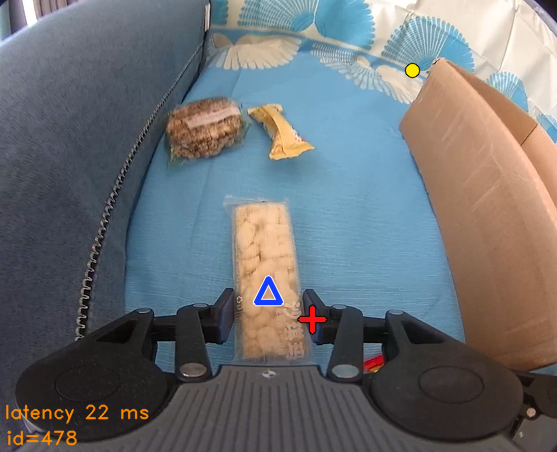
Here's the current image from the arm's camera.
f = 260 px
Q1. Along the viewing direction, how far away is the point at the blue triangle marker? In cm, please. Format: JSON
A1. {"value_cm": 14.0}

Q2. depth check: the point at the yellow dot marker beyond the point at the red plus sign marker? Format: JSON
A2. {"value": true}

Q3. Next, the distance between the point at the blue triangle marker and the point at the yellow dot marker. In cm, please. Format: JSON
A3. {"value_cm": 58.8}

